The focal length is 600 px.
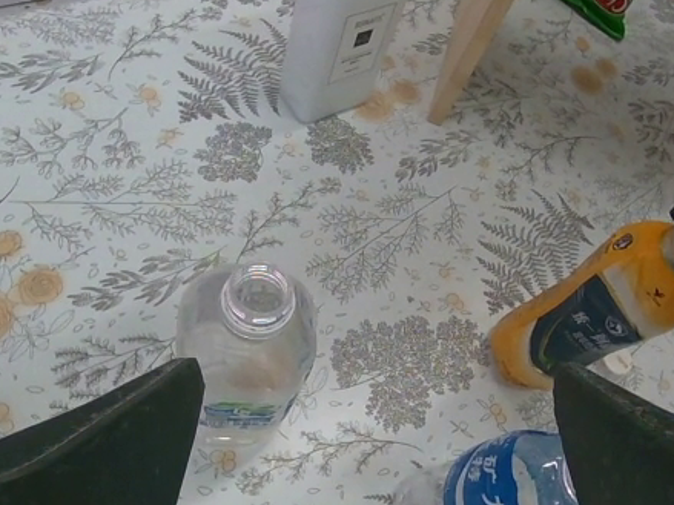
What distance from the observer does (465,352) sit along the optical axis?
0.472m

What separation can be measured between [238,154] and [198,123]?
0.042 metres

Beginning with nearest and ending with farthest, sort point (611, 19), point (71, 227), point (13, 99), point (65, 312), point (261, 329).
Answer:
point (261, 329) → point (65, 312) → point (71, 227) → point (13, 99) → point (611, 19)

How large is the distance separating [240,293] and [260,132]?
0.985 ft

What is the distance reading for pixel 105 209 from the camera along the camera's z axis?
1.515 feet

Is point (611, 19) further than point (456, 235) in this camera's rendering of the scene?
Yes

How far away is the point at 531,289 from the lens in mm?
513

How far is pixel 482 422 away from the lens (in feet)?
1.465

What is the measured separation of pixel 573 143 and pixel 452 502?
43.2cm

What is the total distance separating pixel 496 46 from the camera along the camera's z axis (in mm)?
646

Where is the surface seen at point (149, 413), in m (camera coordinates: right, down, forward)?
(-0.037, 0.032, 0.120)

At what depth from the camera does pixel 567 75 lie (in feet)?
2.143

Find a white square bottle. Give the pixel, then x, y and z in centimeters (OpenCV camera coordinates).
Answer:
[347,20], at (0.8, -16.5, 44.4)

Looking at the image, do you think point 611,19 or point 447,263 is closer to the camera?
point 447,263

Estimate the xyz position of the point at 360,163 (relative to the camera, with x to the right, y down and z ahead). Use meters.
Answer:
(0.021, -0.077, 0.535)

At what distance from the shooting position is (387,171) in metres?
0.537

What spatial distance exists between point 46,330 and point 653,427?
1.319 feet

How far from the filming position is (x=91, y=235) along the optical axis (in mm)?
450
